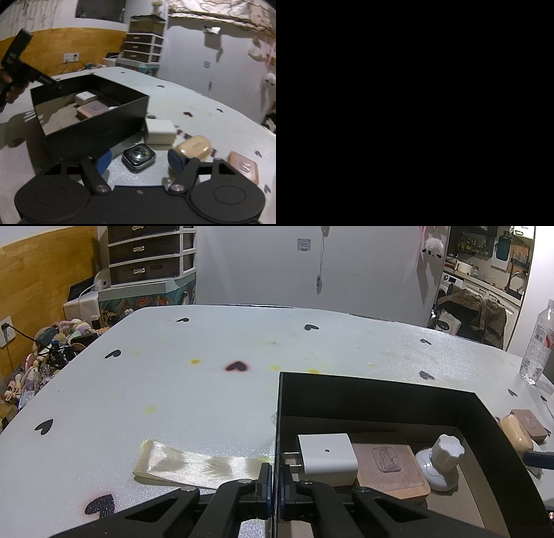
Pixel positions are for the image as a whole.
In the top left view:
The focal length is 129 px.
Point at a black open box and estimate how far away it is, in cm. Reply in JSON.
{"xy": [96, 127], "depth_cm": 15.4}
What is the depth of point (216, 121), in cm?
32.4
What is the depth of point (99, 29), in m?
1.067
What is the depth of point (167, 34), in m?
1.042
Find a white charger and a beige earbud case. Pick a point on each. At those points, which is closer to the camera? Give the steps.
White charger: at (160, 131), depth ~ 20.8 cm
Beige earbud case: at (194, 146), depth ~ 16.8 cm
Compare the depths: 16.8 < 20.8
Closer to the camera: beige earbud case
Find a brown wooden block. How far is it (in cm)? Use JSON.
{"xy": [94, 109], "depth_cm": 25.8}
